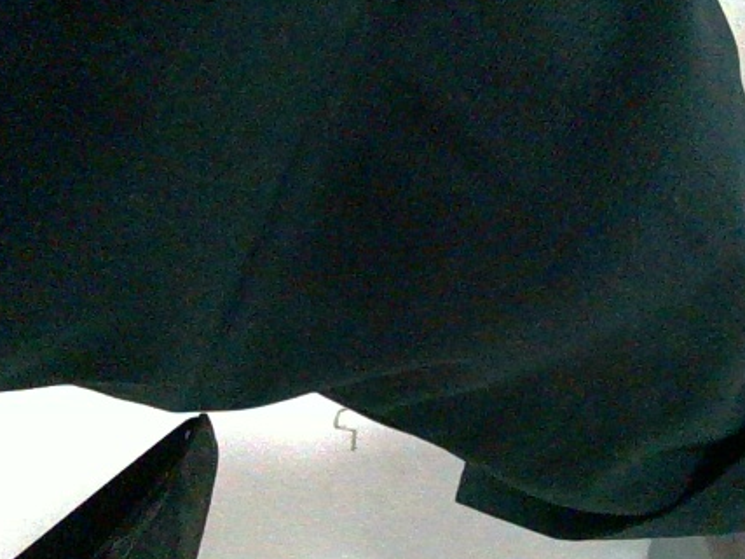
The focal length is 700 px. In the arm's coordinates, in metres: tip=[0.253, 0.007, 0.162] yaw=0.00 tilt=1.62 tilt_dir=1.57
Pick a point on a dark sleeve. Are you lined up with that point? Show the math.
Dark sleeve: pixel (353, 112)
Where the gripper would land if it went straight down: (482, 424)
Error right in the picture ≈ -0.018 m
Error up in the picture ≈ 0.003 m
Picture right, in the arm's axes = (cos(yaw), sin(yaw)) = (cos(0.00), sin(0.00)) = (1.000, 0.000)
Picture up, in the arm's axes = (-sin(yaw), cos(yaw)) = (0.000, 1.000)
Move = error right * picture right + error up * picture up = -0.018 * (1.000, 0.000) + 0.003 * (0.000, 1.000) = (-0.018, 0.003) m
Target = tip + move = (0.253, 0.007) + (-0.018, 0.003) = (0.235, 0.010) m
Distance to move = sqrt((-0.018)^2 + 0.003^2) = 0.018 m
Lined up (within 0.02 m)? 0.018 < 0.02, so yes
